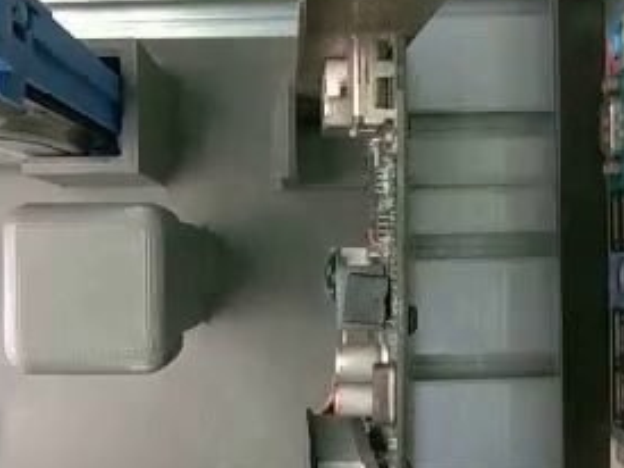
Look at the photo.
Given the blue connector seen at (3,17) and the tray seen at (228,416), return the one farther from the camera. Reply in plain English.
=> Ranking the blue connector seen at (3,17) and the tray seen at (228,416) by depth, the farther comes out as the tray.
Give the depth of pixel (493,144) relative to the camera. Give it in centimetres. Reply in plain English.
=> The distance from the camera to pixel (493,144) is 29.1 centimetres.
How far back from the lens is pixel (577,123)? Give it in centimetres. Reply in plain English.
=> Pixel (577,123) has a depth from the camera of 27.4 centimetres.
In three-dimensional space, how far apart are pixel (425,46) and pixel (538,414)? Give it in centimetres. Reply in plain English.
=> As the crow flies, pixel (425,46) to pixel (538,414) is 12.5 centimetres.
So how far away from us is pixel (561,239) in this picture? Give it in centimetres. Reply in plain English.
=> From where the picture was taken, pixel (561,239) is about 27.5 centimetres away.
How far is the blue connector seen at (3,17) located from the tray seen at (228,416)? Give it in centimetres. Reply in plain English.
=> distance from the blue connector seen at (3,17) to the tray seen at (228,416) is roughly 16.5 centimetres
